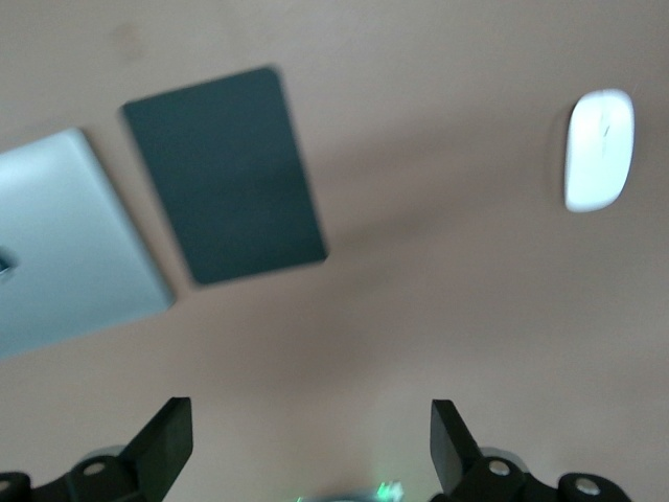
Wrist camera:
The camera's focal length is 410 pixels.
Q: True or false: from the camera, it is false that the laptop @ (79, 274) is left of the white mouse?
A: false
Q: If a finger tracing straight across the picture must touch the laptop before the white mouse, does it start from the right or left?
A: left
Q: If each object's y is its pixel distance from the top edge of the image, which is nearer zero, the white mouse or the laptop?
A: the white mouse
